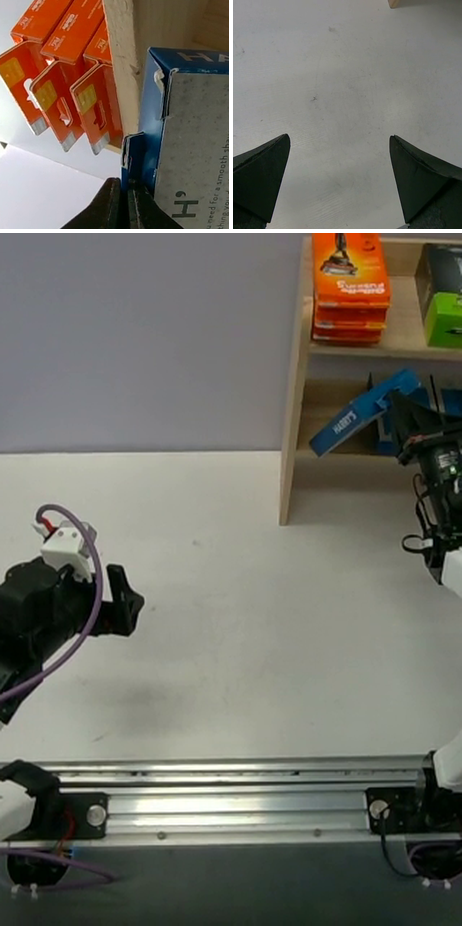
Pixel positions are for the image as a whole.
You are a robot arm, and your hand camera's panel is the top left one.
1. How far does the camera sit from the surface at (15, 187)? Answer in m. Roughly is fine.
1.02 m
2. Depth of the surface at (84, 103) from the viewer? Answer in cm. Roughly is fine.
21 cm
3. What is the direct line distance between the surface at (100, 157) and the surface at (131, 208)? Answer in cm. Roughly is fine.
79 cm
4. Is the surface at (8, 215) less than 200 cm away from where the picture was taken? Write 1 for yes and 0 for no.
1
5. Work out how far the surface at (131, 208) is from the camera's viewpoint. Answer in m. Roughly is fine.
0.10 m
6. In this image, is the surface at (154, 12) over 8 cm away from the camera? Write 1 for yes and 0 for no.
1
